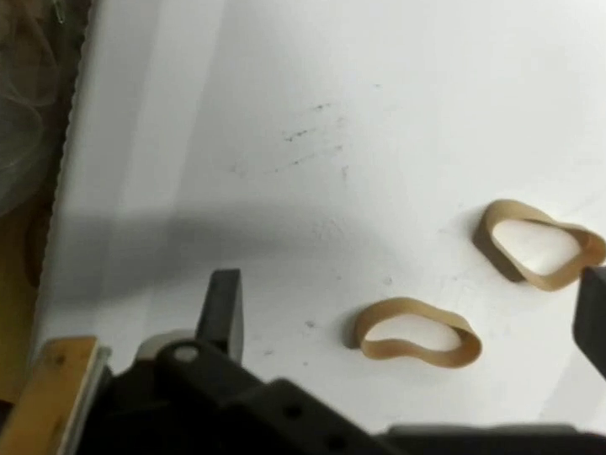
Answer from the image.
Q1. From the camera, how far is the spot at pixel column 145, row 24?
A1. approximately 0.210 m

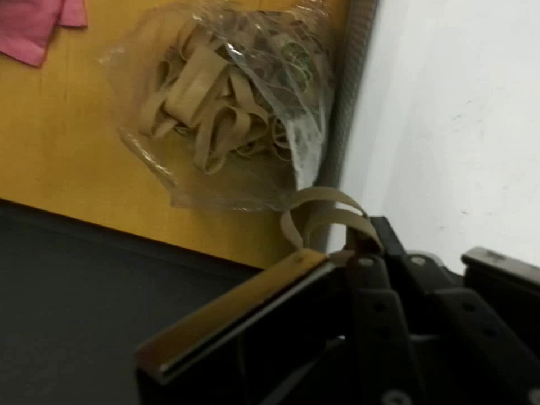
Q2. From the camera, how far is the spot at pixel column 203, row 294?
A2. approximately 0.570 m

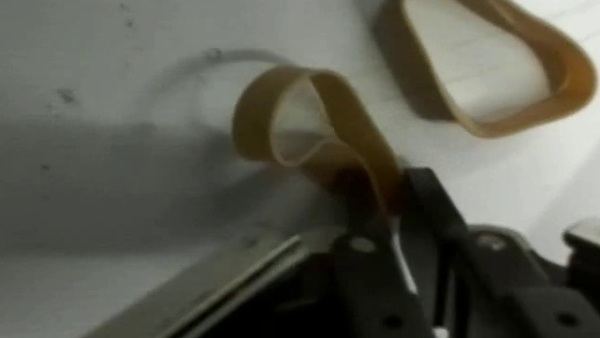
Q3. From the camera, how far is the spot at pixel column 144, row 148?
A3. approximately 0.170 m

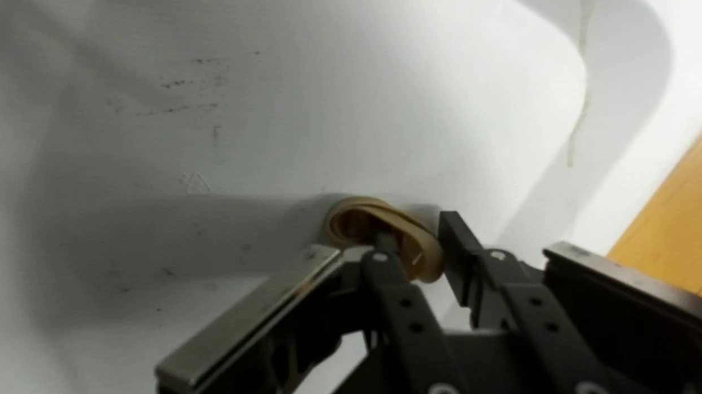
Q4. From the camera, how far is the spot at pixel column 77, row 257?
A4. approximately 0.179 m

